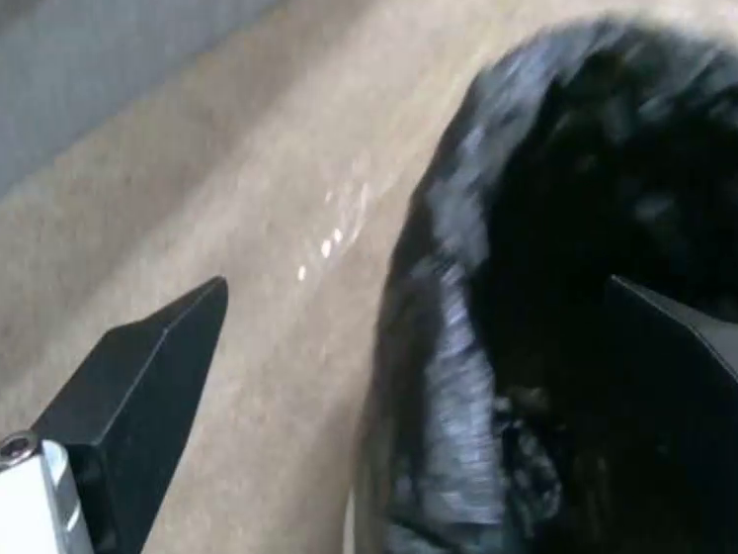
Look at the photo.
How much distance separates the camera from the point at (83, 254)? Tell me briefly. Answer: Estimated at 382 millimeters.
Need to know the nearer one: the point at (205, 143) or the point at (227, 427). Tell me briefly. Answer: The point at (227, 427) is the nearer one.
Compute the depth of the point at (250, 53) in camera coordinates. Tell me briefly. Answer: Close to 497 millimeters.
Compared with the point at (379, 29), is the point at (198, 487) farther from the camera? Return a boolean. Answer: False
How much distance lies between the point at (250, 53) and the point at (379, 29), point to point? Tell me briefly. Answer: Around 147 millimeters.
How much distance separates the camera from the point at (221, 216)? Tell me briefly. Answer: 417 millimeters.
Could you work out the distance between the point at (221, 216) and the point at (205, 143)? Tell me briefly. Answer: Roughly 62 millimeters.
